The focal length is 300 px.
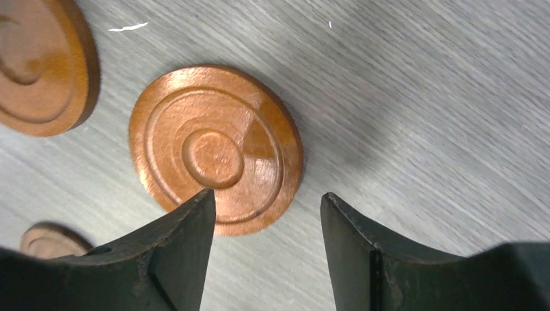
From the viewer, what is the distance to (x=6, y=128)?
0.220 meters

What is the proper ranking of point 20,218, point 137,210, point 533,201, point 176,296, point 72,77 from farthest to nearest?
point 20,218 > point 137,210 > point 72,77 > point 533,201 > point 176,296

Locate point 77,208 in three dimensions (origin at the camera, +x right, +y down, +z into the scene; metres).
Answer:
(-0.161, 0.043, 0.237)

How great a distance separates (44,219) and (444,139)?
312 millimetres

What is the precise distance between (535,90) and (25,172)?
1.110 ft

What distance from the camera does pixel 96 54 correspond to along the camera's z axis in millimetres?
177

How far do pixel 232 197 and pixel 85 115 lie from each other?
111 mm

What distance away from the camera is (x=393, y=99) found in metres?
0.150

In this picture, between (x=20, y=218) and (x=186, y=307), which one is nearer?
(x=186, y=307)

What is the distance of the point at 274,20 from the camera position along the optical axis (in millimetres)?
148

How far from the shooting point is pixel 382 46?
14.2cm

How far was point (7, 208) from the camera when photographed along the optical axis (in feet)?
0.849

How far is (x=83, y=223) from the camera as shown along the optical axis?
0.243 m

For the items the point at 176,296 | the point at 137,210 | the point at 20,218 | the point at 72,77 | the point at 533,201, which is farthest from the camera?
the point at 20,218

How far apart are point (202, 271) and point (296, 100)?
0.097 meters

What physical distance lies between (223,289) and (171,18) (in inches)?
7.79

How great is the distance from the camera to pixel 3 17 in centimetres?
17.5

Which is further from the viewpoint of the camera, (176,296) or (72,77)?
(72,77)

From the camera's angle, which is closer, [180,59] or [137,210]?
[180,59]

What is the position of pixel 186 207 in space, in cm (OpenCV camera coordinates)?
(-3.4, 2.0, 11.4)

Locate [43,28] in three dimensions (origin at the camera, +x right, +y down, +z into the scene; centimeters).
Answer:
(-13.3, -7.3, 16.9)

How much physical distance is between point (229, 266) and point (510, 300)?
20.9 centimetres

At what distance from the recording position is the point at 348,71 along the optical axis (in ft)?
0.491
